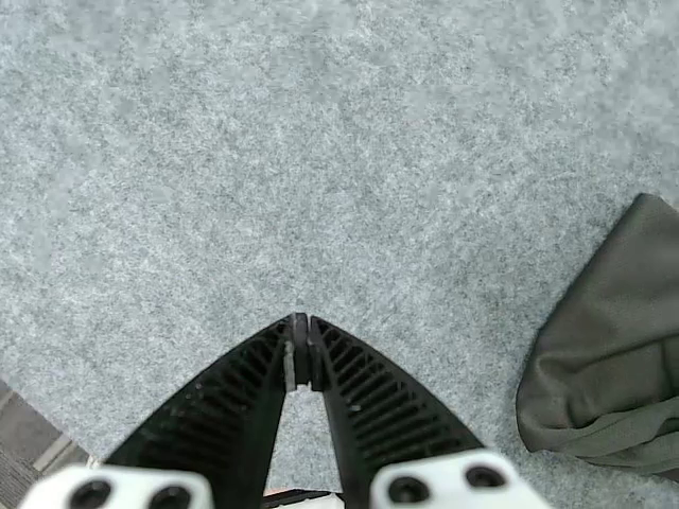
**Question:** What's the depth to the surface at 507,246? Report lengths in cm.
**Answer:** Around 27.1 cm

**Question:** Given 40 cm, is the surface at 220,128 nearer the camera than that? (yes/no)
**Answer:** Yes

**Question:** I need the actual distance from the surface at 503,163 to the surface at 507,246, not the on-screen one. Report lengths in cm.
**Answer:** Around 4.6 cm

